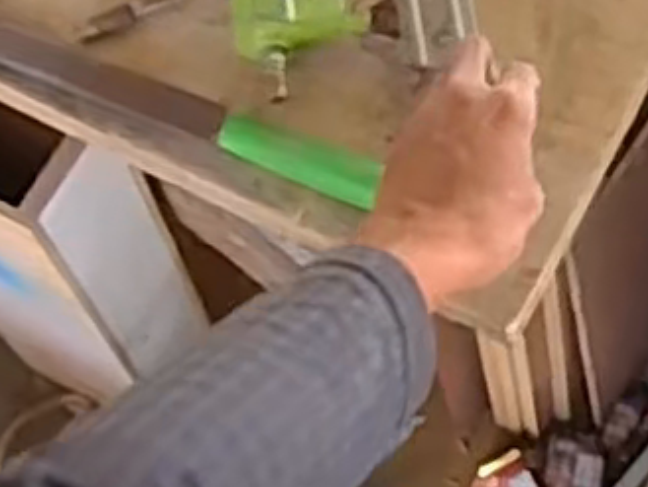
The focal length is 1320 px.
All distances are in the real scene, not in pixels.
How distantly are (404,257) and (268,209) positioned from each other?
17.6 centimetres

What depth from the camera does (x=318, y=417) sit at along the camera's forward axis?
18.88 inches

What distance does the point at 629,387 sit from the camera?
1450 mm

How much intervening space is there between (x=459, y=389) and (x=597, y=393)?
0.147 metres

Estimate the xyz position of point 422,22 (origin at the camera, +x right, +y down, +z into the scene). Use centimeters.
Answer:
(5.4, -12.2, 72.1)

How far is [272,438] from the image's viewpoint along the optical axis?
0.461m

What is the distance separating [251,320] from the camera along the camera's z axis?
0.503 meters

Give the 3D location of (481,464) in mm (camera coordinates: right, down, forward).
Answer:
(172, 239, 1447)

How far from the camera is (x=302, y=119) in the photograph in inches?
29.02

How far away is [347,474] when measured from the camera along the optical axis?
507 millimetres

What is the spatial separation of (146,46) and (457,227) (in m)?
0.265

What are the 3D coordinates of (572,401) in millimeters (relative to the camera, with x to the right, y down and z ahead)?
(263, 167, 1400)

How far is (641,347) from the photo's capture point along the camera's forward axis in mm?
1458

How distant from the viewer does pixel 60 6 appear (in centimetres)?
78.3

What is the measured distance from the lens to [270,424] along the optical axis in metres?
0.463

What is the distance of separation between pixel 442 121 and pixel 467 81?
24 mm

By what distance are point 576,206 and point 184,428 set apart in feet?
1.070
